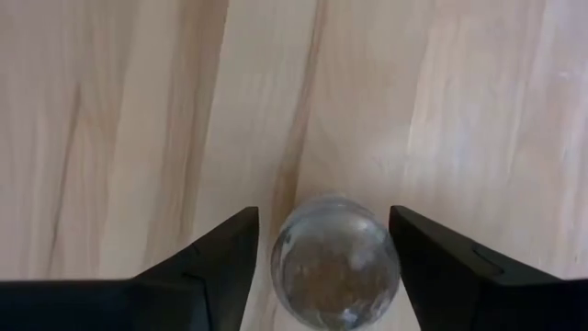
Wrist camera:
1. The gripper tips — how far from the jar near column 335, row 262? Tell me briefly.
Around 0.024 meters, I'd say.
